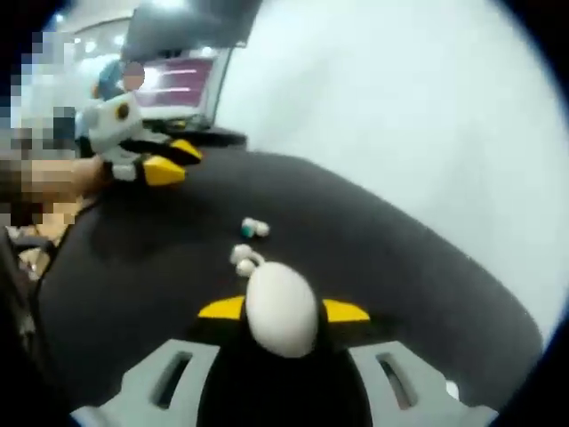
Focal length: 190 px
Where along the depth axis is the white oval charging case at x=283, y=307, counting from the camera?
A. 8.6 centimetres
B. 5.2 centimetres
A
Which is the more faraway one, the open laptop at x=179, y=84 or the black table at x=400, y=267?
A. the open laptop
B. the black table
A
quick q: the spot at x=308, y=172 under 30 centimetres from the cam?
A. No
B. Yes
A
